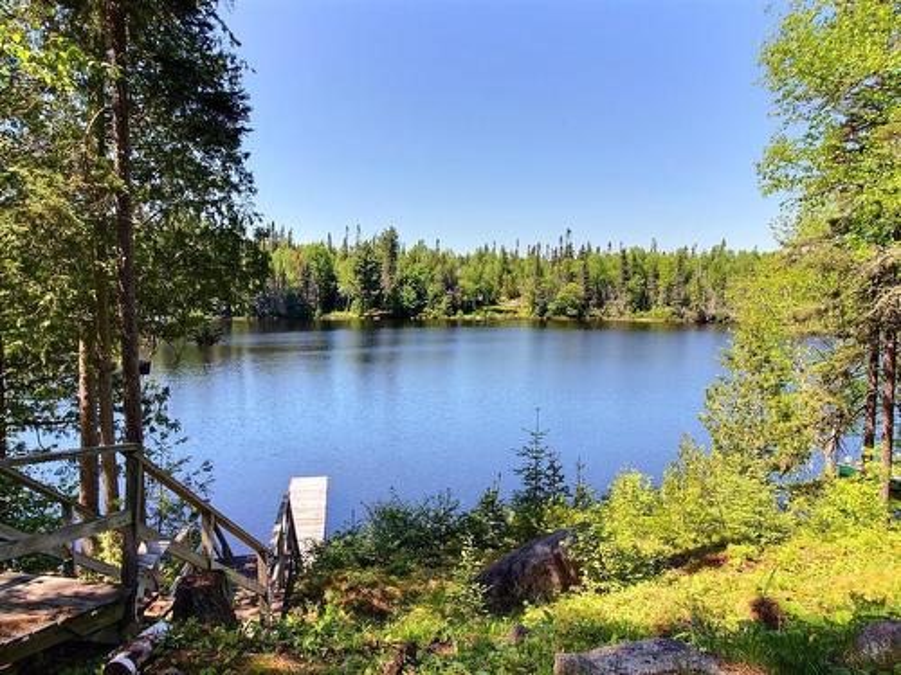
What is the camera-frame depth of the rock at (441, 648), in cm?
493.8
